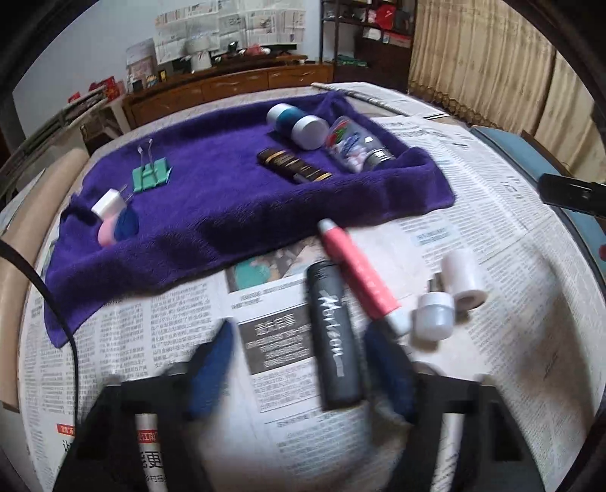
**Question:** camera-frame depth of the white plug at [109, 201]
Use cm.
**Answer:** Roughly 15.3 cm.

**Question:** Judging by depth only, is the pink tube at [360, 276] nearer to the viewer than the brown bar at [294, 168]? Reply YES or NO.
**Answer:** YES

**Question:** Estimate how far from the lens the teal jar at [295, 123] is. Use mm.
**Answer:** Roughly 202 mm.

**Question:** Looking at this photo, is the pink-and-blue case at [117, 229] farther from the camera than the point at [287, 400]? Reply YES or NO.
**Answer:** YES

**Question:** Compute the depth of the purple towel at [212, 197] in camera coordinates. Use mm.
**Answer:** I'd estimate 181 mm.

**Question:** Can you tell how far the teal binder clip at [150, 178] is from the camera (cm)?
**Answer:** Roughly 19.3 cm from the viewpoint.

